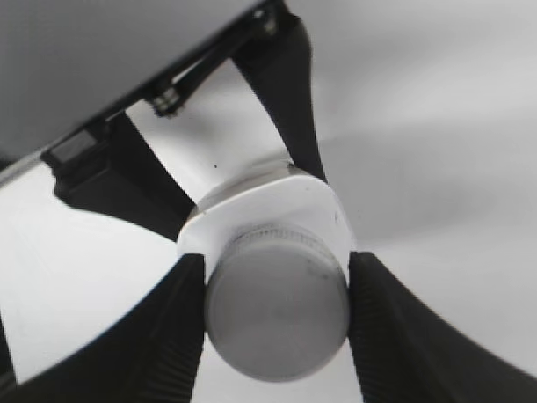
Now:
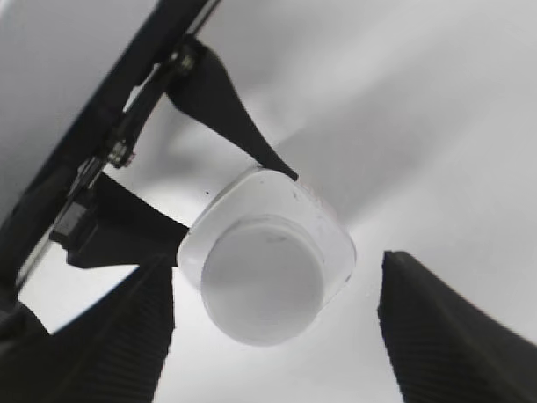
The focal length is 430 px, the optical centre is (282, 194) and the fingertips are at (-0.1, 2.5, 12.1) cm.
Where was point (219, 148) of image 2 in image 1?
[245, 125]
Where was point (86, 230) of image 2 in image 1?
[89, 167]
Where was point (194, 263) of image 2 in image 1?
[197, 246]
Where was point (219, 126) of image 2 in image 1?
[275, 107]
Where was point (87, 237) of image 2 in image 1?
[91, 175]
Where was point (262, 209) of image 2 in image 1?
[298, 221]
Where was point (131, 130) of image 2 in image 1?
[188, 81]
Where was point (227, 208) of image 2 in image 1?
[256, 203]
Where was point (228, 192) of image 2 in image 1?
[262, 184]
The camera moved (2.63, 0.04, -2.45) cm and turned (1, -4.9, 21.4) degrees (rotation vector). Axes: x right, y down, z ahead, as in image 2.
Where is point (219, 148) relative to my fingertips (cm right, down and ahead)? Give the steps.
In image 1: (245, 125)
Lens distortion: small
With the camera's turn undone = (245, 125) rotated by (-1, 4.9, -21.4) degrees = (260, 144)
Parallax in x = 260 - 219 = 41 px
Pixels from centre = 260 - 282 = -22 px
Depth = (focal length * move right - pixels from centre * move ahead) / parallax = (430 * 2.63 - (-22) * (-2.45)) / 41 = (1130.9 - 53.9) / 41 = 1077 / 41 = 26.3 cm
Right of the camera = (x - centre x) * depth / focal length = (219 - 282) * 26.3 / 430 = -3.9 cm
Down from the camera = (y - centre y) * depth / focal length = (148 - 194) * 26.3 / 430 = -2.8 cm
From the fingertips = (right, down, depth) - fingertips = (-3.9, -2.8, 26.3) - (-0.1, 2.5, 12.1) = (-3.8, -5.3, 14.2) cm
Between the fingers? no
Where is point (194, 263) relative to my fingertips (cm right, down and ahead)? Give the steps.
In image 1: (197, 246)
Lens distortion: small
With the camera's turn undone = (197, 246) rotated by (-1, 4.9, -21.4) degrees = (260, 273)
Parallax in x = 260 - 194 = 66 px
Pixels from centre = 260 - 282 = -22 px
Depth = (focal length * move right - pixels from centre * move ahead) / parallax = (430 * 2.63 - (-22) * (-2.45)) / 66 = (1130.9 - 53.9) / 66 = 1077 / 66 = 16.3 cm
Right of the camera = (x - centre x) * depth / focal length = (194 - 282) * 16.3 / 430 = -3.3 cm
Down from the camera = (y - centre y) * depth / focal length = (263 - 194) * 16.3 / 430 = 2.6 cm
From the fingertips = (right, down, depth) - fingertips = (-3.3, 2.6, 16.3) - (-0.1, 2.5, 12.1) = (-3.2, 0.1, 4.2) cm
Between the fingers? no
